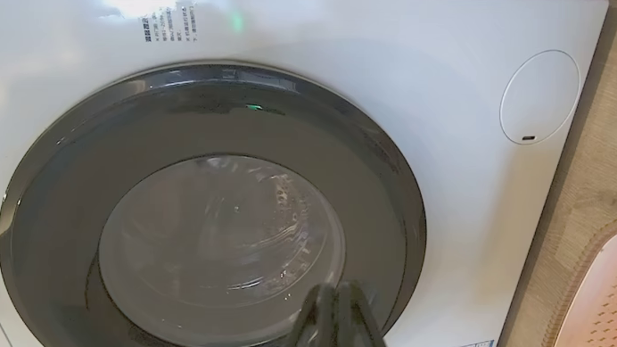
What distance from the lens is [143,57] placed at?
438mm

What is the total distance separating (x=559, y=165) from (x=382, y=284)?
31.2cm

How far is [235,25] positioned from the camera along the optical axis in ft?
1.461

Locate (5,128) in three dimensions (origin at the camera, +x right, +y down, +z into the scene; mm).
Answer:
(-293, -43, 442)

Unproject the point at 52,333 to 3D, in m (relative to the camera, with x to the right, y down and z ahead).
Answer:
(-0.298, 0.185, 0.504)

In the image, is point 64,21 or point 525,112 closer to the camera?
point 64,21

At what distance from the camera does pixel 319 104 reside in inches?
17.62

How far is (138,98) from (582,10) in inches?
19.48

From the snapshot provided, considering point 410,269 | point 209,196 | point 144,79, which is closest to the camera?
point 144,79

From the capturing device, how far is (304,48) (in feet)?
1.521

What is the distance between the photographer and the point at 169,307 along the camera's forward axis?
0.570 m

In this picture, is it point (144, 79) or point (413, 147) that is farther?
point (413, 147)

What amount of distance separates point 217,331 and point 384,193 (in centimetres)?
30.5

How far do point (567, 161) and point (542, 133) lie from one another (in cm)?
8.7

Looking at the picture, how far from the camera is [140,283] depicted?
54.3 cm

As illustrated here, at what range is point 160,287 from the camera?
55.5cm

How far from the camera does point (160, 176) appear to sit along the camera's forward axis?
0.488m

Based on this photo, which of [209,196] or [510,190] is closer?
[209,196]

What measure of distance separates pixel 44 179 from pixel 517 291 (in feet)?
2.295

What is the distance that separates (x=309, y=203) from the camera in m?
0.543

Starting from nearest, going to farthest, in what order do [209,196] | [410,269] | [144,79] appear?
[144,79]
[209,196]
[410,269]

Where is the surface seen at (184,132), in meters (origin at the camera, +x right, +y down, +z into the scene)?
(-0.120, -0.039, 0.439)

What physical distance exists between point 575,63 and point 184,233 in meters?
0.518
